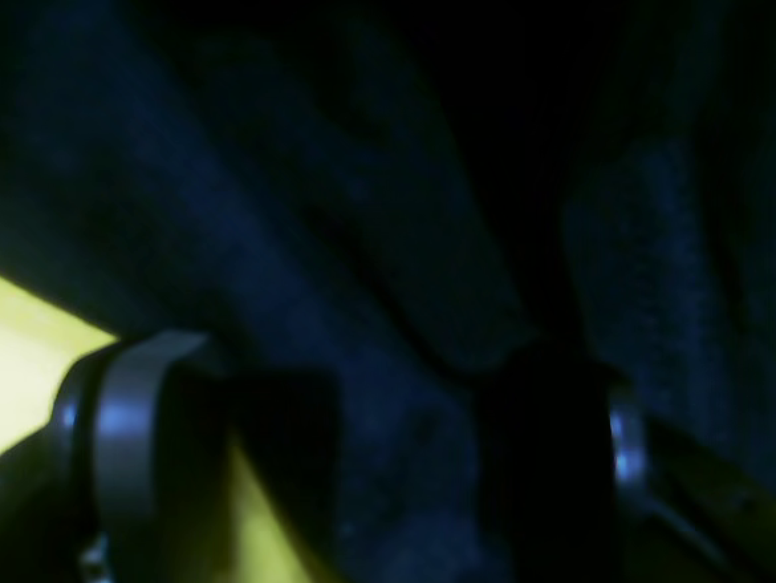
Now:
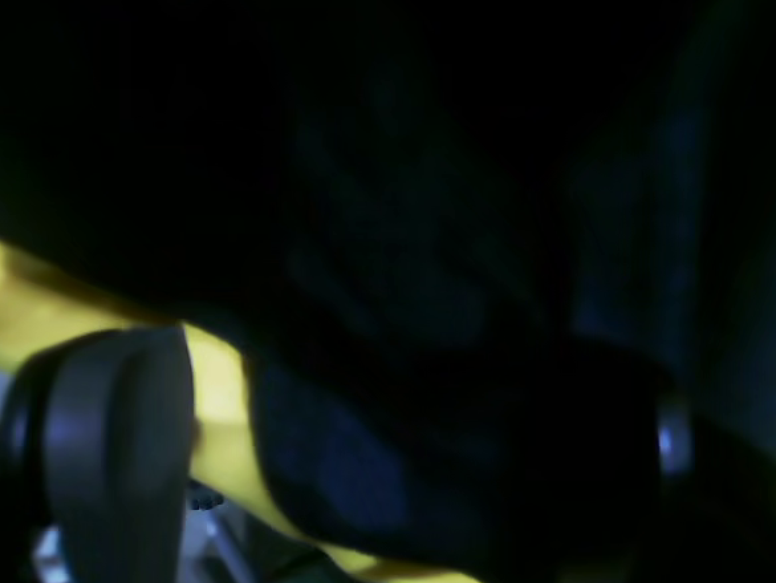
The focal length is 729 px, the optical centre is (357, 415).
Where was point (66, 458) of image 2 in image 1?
on the gripper
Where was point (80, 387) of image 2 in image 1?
on the gripper
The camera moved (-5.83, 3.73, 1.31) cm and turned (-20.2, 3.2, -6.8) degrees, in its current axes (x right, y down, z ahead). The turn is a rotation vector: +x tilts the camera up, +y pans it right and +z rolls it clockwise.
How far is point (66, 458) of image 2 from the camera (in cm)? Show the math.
In image 1: it moves with the camera, so can't triangulate
Depth by eye ~ 8.2 cm
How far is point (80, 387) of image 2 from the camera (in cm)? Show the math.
In image 1: it moves with the camera, so can't triangulate
Depth by eye ~ 8.3 cm
